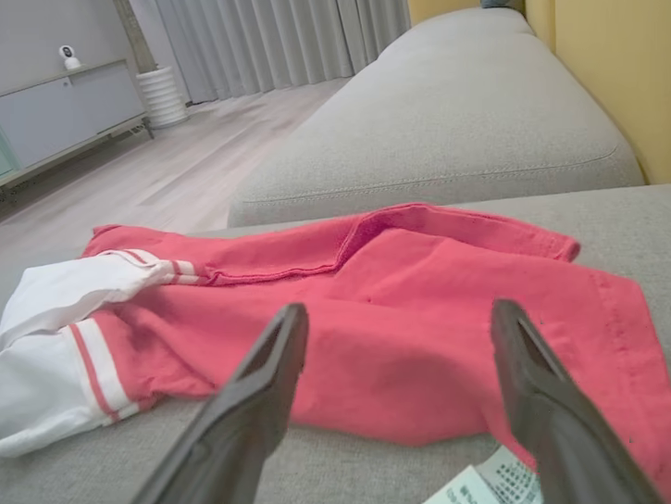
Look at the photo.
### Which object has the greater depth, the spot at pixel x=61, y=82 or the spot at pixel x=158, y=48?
spot at pixel x=158, y=48

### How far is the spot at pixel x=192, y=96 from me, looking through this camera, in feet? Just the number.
13.7

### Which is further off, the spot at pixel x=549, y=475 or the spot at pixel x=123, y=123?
spot at pixel x=123, y=123

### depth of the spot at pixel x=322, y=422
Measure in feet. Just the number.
0.6

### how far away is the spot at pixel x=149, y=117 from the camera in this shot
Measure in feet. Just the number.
10.8

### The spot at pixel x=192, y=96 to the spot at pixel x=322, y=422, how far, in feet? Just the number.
14.4

